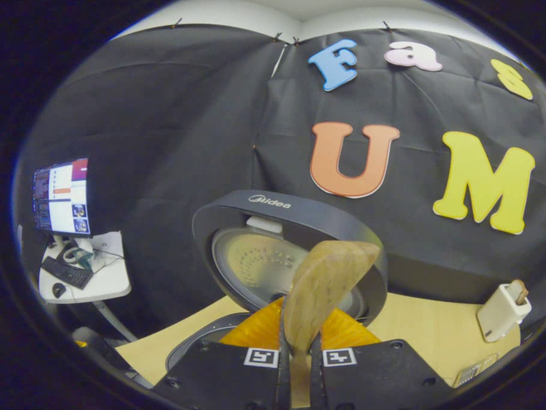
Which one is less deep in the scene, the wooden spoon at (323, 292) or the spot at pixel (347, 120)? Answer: wooden spoon at (323, 292)
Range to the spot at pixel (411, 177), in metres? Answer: 0.511
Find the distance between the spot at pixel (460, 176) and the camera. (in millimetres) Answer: 388
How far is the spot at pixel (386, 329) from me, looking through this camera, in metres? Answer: 0.375
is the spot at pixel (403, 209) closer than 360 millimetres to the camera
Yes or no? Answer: no
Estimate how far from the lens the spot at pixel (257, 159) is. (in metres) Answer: 0.899
